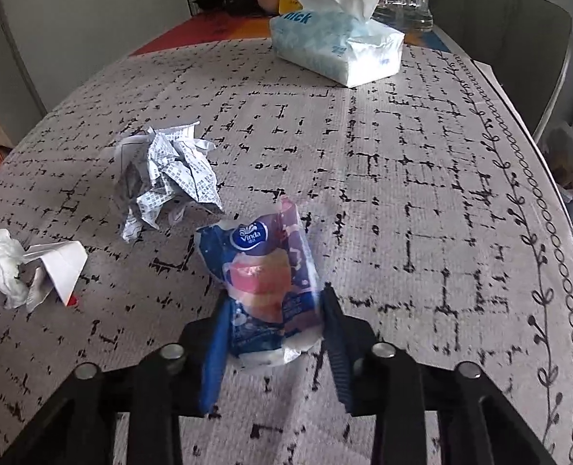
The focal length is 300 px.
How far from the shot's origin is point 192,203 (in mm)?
185

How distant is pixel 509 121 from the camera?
0.752 feet

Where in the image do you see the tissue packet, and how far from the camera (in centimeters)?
[260, 275], 12.0 centimeters

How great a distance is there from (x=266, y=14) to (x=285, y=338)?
2.224 feet

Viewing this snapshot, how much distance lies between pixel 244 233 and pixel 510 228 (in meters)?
0.166

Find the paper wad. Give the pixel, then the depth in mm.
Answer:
(163, 178), 132 mm

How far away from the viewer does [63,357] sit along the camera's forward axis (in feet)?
0.404

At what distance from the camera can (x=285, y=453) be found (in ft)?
0.320

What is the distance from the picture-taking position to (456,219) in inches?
6.37

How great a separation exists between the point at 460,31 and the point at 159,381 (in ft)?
3.040

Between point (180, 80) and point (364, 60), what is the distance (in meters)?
0.224

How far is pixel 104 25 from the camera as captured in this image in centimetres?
77.9

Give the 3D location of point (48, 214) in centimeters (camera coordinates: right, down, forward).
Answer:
(-20.5, -1.3, 19.5)

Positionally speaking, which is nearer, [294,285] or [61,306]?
[294,285]

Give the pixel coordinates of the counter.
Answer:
[420, 188]

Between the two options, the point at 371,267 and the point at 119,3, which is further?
the point at 119,3

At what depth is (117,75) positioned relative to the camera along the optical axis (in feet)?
1.280

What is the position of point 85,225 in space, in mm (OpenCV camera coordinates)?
(-148, -4, 183)

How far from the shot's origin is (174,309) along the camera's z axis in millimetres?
141

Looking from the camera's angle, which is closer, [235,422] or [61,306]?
[235,422]
